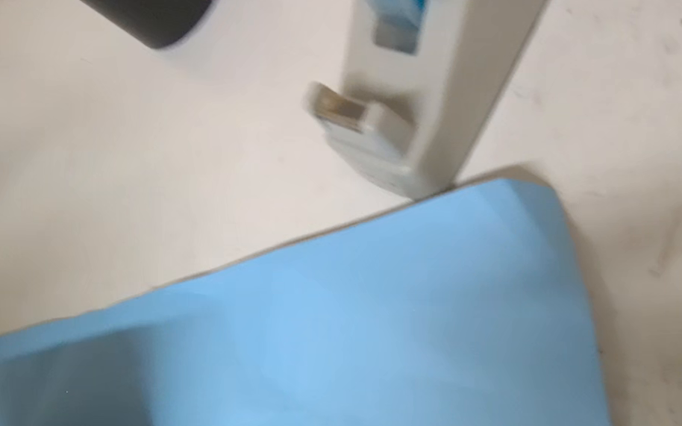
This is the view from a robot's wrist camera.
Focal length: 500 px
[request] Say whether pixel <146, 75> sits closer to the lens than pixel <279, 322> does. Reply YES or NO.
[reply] NO
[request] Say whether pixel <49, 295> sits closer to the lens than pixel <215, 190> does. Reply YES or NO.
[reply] NO
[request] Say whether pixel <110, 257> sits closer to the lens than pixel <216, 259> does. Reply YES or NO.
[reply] NO
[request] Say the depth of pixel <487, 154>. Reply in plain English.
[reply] The depth at pixel <487, 154> is 7.4 inches.
